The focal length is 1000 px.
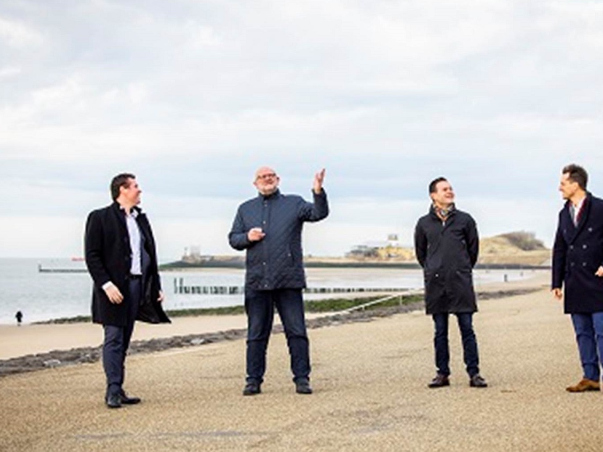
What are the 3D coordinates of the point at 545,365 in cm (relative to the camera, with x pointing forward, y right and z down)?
(1089, 268, 154)

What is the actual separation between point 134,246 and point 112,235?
0.21 m

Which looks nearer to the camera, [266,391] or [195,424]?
[195,424]

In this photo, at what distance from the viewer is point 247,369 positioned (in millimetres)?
9064

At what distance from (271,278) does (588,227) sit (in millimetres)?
2829

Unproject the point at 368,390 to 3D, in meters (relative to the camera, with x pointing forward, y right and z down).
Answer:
(9.06, 0.61, 1.49)

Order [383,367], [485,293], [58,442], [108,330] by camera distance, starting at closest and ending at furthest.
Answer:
[58,442]
[108,330]
[383,367]
[485,293]

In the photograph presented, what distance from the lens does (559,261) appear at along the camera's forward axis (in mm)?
8893

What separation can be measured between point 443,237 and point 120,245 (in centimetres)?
299

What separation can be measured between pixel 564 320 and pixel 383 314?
27.4 ft

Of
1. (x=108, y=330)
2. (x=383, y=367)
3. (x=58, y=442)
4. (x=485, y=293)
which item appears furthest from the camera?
(x=485, y=293)

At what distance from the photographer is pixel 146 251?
8788 mm

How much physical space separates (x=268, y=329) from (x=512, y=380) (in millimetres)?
2407

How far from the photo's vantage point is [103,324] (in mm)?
8538

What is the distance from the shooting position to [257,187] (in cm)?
923

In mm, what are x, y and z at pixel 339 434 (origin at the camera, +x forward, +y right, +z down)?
(6631, 252, 1384)

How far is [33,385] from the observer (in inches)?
400

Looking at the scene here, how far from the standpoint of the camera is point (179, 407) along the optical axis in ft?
26.7

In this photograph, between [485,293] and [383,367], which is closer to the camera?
[383,367]

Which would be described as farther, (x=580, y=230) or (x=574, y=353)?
(x=574, y=353)

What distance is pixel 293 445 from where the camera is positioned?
20.5ft

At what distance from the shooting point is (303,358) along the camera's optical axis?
360 inches

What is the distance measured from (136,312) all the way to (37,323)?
101 feet
